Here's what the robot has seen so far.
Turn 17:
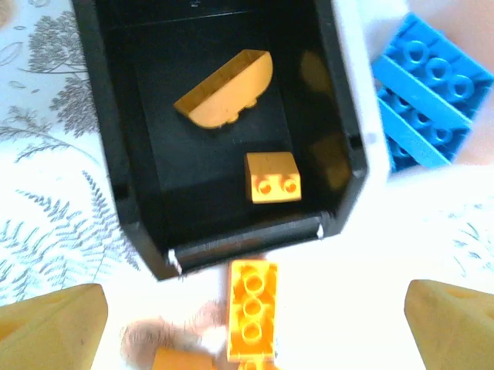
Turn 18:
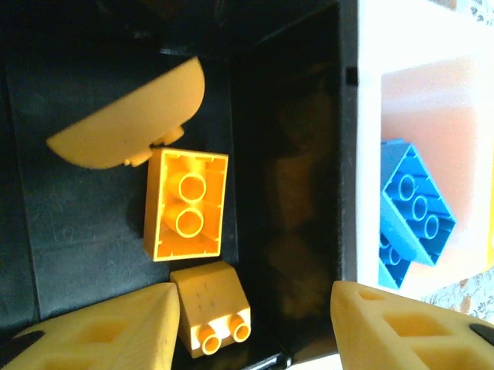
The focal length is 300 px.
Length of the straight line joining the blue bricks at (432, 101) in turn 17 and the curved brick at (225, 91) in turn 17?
4.7 inches.

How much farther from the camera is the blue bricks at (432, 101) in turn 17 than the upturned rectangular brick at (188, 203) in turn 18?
1.1 inches.

